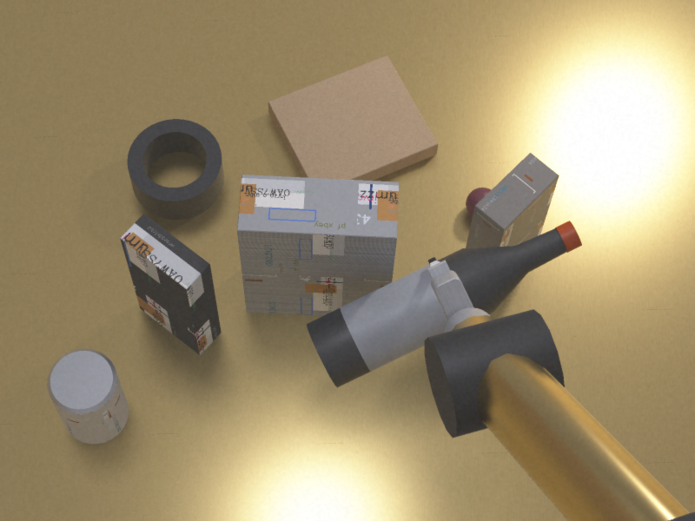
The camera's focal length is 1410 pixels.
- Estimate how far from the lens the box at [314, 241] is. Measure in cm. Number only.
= 147
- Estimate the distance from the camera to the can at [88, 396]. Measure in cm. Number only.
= 149
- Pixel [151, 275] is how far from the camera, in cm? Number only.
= 151
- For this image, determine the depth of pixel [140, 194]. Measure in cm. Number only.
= 168
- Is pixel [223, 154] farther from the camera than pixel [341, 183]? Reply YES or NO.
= YES
